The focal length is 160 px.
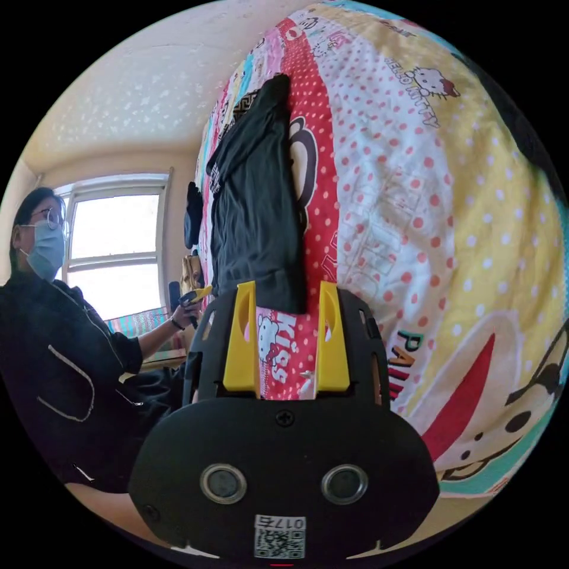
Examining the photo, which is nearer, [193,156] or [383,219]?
[383,219]

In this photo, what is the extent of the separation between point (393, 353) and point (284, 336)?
0.14 m

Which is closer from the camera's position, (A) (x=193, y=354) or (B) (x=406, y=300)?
(A) (x=193, y=354)

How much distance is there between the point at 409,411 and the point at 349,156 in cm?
22.7

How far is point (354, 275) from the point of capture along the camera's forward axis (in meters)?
0.14

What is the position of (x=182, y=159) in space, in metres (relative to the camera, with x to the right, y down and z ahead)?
(-1.080, -1.398, 1.228)

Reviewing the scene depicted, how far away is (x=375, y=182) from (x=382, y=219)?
34mm

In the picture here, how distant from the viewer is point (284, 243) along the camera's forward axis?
0.20m

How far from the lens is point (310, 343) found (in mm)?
174

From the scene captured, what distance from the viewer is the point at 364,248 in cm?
12.5

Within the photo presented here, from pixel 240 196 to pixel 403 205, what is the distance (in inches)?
13.04

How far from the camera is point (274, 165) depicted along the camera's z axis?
0.21 meters

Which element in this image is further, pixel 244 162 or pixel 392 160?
pixel 244 162

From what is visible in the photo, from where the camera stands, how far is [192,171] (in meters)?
1.32

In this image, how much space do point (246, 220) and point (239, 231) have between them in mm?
37

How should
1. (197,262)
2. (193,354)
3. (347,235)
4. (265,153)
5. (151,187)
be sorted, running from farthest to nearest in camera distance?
(151,187)
(197,262)
(265,153)
(347,235)
(193,354)

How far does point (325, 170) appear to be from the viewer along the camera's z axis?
145 millimetres

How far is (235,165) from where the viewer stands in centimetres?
32.3

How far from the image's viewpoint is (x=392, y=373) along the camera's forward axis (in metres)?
0.10

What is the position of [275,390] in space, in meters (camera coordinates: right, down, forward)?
(-0.013, 0.153, 0.226)

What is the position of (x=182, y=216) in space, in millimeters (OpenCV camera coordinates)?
(-1006, -737, 1368)

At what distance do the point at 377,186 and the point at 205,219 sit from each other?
2.456 feet

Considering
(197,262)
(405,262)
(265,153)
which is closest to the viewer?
(405,262)
